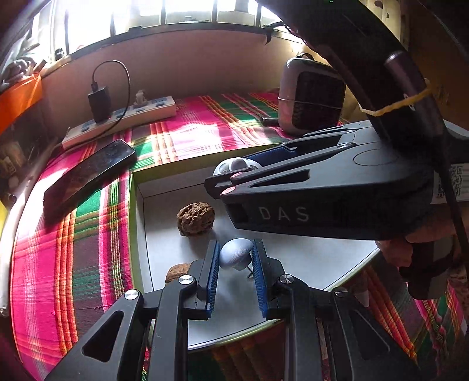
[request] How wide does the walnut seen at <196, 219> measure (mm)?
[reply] 29 millimetres
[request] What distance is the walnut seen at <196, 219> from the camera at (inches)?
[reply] 5.0 inches
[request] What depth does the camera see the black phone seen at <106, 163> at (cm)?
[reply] 19.1 centimetres
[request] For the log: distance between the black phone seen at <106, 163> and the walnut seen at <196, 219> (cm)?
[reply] 16.7 centimetres
